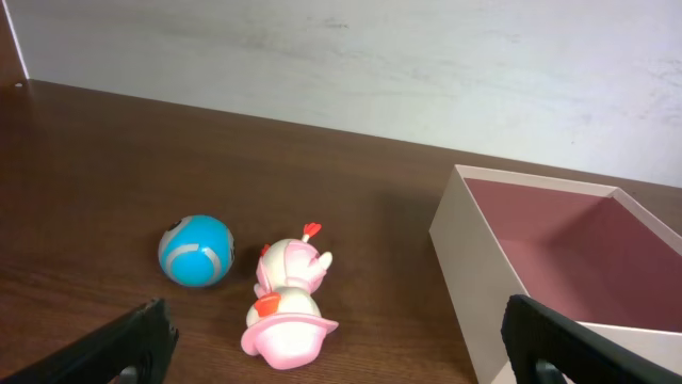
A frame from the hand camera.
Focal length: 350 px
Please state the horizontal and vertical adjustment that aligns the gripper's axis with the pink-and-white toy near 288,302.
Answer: left by 3.7 cm and down by 10.0 cm
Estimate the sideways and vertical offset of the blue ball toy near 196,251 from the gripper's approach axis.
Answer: left by 11.1 cm and down by 8.4 cm
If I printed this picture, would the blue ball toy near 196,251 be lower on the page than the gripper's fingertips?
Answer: no
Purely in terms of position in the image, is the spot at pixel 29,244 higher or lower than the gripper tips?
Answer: higher
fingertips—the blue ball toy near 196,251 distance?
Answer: 20.2 cm
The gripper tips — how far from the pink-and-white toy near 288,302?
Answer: 15.4 cm
